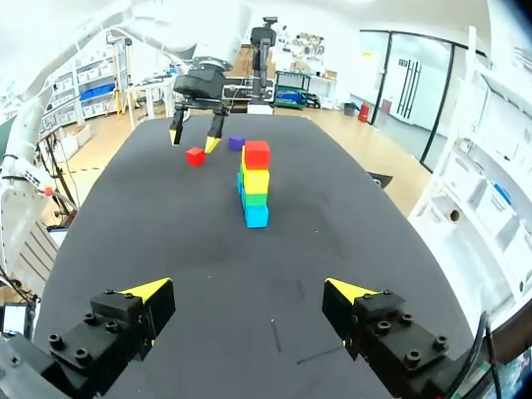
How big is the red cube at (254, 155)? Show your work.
Actual span: about 3.1 cm
Edge pixels: (245, 155), (269, 155)
Span in the image = 269 - 245 = 24 px
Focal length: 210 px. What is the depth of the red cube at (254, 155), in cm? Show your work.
Distance = focal length * actual span / span in the image = 210 * 3.1 / 24 = 27.1 cm
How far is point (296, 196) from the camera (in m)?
0.383
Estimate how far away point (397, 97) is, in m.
2.942
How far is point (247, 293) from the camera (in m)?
0.235
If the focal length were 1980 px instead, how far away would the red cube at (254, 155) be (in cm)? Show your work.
Distance = focal length * actual span / span in the image = 1980 * 3.1 / 24 = 255.8 cm
